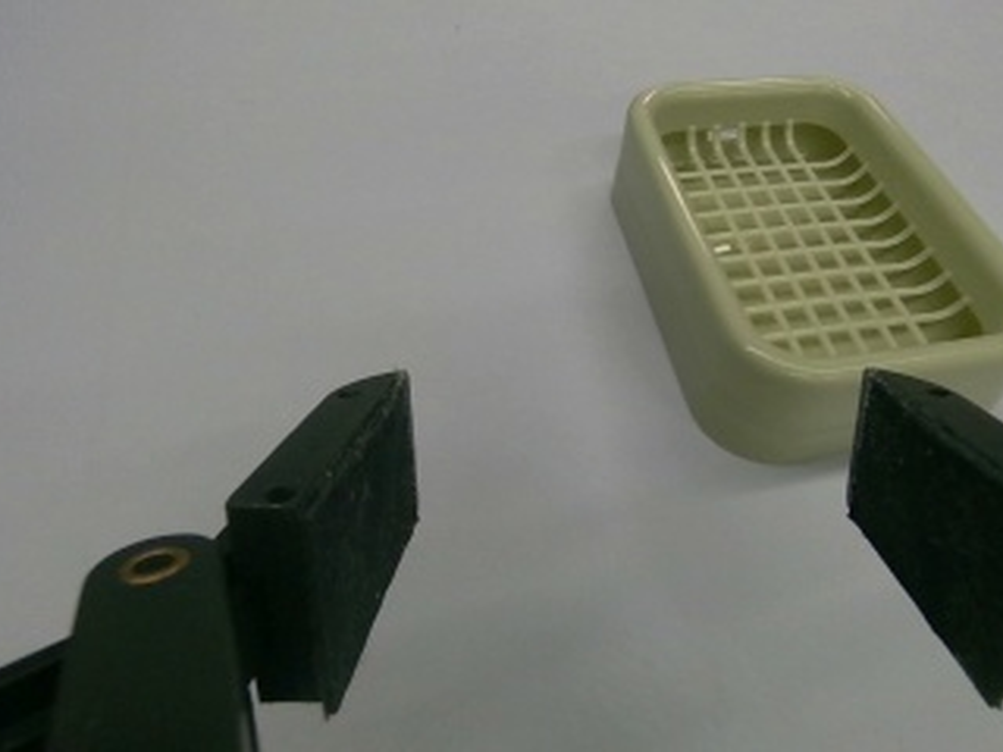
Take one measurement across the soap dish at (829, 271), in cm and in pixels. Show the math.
Actual span ≈ 8.8 cm
Edge pixels: (655, 309), (957, 196)
Span in the image = √((957 - 655)² + (309 - 196)²) = 322 px
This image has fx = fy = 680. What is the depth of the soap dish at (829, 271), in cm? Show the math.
Depth = focal length × actual span / span in the image = 680 × 8.8 / 322 = 18.6 cm
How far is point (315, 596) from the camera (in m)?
0.068
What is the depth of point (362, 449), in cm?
8.0
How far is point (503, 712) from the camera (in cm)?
13.3
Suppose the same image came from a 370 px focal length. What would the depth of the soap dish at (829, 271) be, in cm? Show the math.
Depth = focal length × actual span / span in the image = 370 × 8.8 / 322 = 10.1 cm
